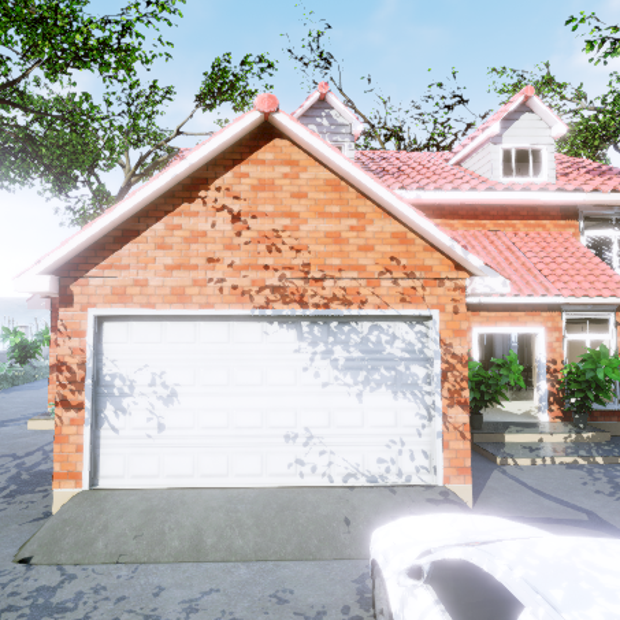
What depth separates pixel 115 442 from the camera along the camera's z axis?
6232mm

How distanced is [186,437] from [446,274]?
4.56 meters

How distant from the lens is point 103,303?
615 cm

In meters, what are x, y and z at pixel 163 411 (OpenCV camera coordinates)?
(-2.17, 1.47, 6.32)

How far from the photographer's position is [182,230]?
6.31 m

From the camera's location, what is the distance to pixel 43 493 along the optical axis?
6722mm

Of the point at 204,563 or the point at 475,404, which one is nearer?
the point at 204,563

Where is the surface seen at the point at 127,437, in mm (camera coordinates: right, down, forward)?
(-2672, 1844, 6256)

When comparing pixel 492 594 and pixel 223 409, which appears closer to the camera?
pixel 492 594

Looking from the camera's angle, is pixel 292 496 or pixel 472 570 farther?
pixel 292 496

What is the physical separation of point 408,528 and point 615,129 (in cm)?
2152

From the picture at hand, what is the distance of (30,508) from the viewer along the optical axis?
6.17 metres

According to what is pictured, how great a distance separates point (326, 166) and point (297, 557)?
17.2ft

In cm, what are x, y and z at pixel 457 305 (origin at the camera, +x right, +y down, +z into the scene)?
(218, -8, 679)

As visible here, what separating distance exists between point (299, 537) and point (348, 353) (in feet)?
8.32

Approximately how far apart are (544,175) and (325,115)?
676cm

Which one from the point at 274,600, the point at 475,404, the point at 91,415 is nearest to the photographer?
the point at 274,600

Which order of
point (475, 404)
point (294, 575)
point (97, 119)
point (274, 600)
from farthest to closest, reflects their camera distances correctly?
point (97, 119) → point (475, 404) → point (294, 575) → point (274, 600)

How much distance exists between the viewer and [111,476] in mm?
6214

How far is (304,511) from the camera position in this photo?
5.88 m

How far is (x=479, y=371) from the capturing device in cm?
1018

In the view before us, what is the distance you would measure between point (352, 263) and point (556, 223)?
31.9 feet

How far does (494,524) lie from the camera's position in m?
4.16
